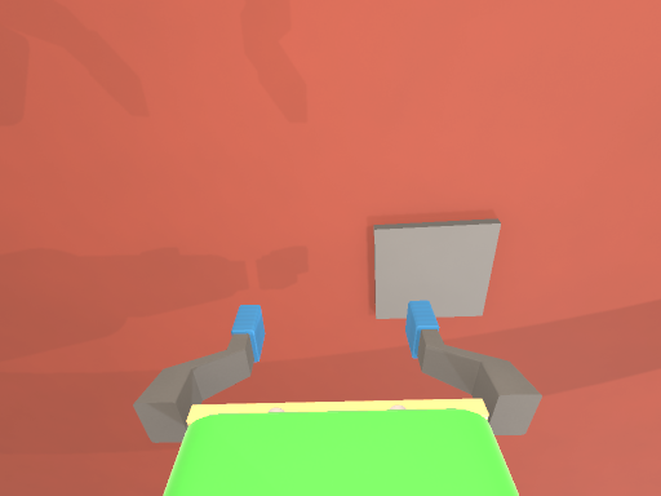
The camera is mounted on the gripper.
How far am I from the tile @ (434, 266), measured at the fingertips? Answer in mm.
86
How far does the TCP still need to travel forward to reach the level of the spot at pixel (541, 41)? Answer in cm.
6
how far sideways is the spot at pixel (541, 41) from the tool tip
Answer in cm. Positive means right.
+9
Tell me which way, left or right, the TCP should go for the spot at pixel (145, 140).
left
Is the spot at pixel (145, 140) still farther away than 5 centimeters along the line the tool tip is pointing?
yes
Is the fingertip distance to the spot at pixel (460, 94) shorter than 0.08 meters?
no
